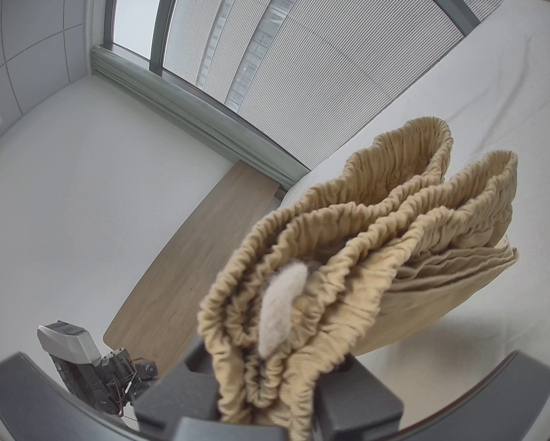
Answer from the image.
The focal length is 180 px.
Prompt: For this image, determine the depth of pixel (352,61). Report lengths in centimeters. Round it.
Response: 70 cm

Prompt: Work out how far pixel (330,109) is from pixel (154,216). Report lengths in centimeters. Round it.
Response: 125 cm

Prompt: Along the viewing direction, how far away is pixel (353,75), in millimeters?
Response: 753 mm

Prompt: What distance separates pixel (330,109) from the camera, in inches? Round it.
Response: 37 in

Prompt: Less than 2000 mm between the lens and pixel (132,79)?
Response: yep

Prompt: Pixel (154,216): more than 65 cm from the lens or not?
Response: yep

